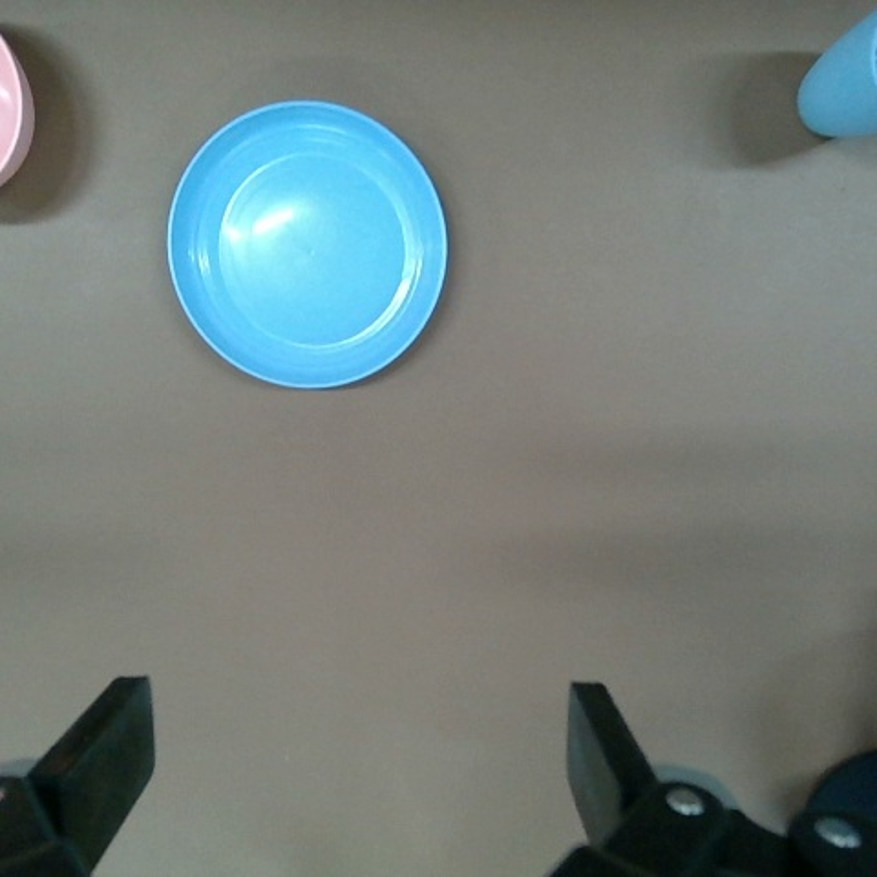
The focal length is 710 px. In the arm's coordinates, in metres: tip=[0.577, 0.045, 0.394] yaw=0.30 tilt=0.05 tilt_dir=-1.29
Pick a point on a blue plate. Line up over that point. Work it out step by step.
Blue plate: at (306, 214)
Spot straight below the gripper: (395, 435)
Error right in the picture ≈ -0.062 m
Error up in the picture ≈ 0.165 m
Picture right, in the arm's axes = (cos(yaw), sin(yaw)) = (cos(0.30), sin(0.30)) = (0.955, 0.296)
Picture up, in the arm's axes = (-sin(yaw), cos(yaw)) = (-0.296, 0.955)
Move = error right * picture right + error up * picture up = -0.062 * (0.955, 0.296) + 0.165 * (-0.296, 0.955) = (-0.108, 0.139) m
New position = tip + move = (0.577, 0.045) + (-0.108, 0.139) = (0.469, 0.184) m
Distance to move = sqrt((-0.108)^2 + 0.139^2) = 0.176 m
Lined up before moving (within 0.02 m)? 0.176 >= 0.02, so no
